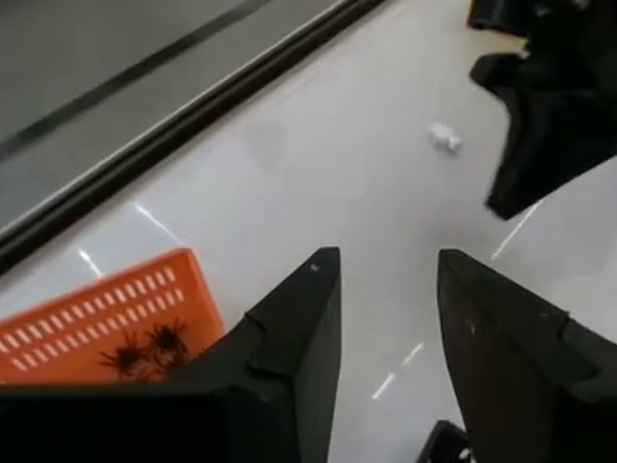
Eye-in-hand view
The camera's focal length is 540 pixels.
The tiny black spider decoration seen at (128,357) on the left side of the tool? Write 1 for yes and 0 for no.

1

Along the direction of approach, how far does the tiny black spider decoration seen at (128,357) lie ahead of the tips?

21 centimetres

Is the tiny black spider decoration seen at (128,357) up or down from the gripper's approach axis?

down

